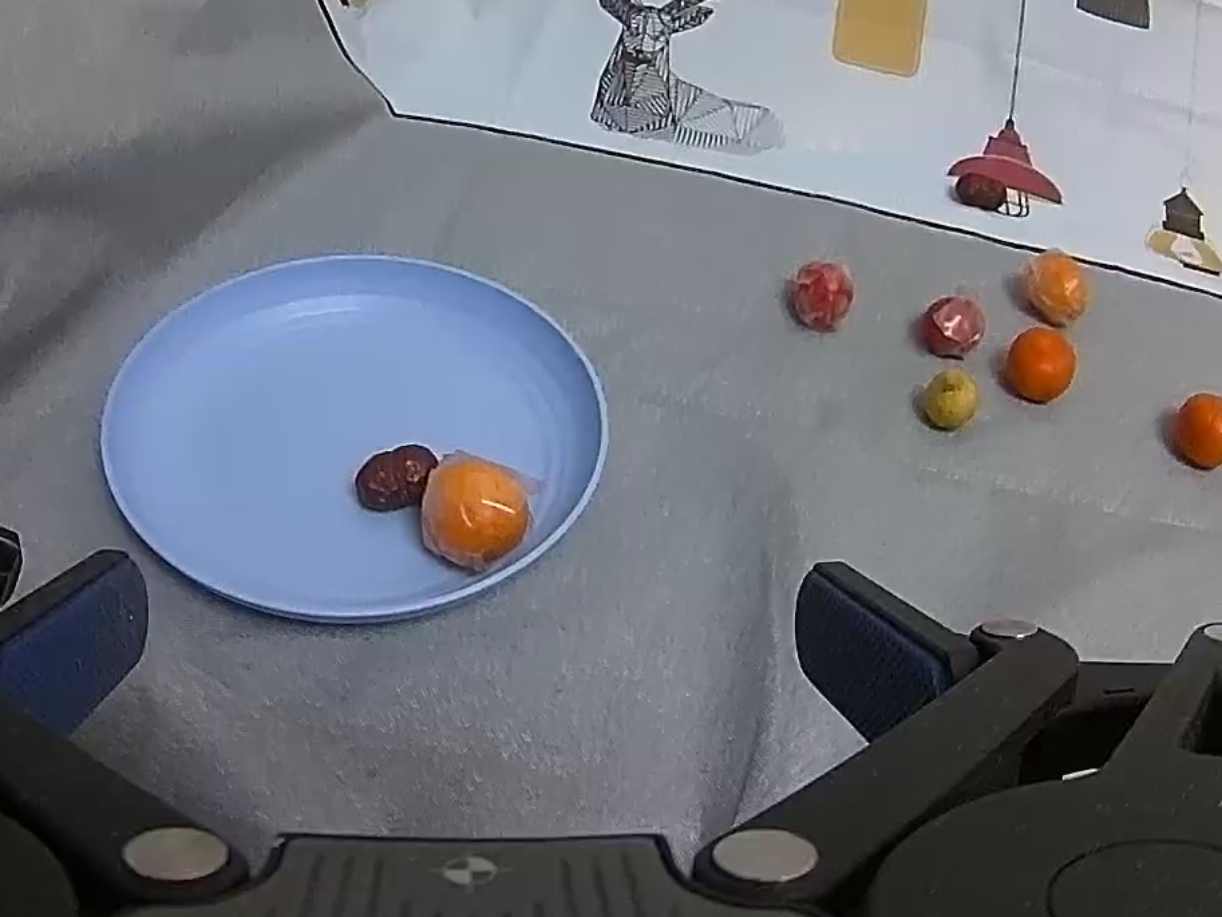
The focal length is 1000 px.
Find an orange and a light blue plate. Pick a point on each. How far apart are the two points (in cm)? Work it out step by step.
Orange: pixel (1035, 360), depth ≈ 43.5 cm
Light blue plate: pixel (248, 408), depth ≈ 41.4 cm
Gap across the image ≈ 37.0 cm
Depth gap = 43.5 − 41.4 = 2.1 cm
Total distance = √(gap across the image² + depth gap²) = √(37.0² + 2.1²) = 37.1 cm
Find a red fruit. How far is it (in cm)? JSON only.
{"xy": [819, 295], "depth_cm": 47.9}
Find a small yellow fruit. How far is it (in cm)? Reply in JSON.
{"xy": [946, 396], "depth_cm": 42.1}
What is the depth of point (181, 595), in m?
0.34
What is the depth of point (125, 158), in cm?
42.2
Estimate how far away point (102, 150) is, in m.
0.41
